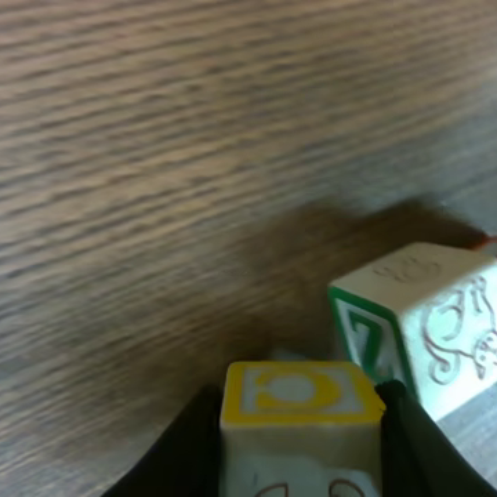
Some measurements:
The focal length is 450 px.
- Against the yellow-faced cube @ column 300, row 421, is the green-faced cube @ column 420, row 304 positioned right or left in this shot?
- right
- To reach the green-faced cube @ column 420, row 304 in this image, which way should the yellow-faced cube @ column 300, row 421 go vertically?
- up
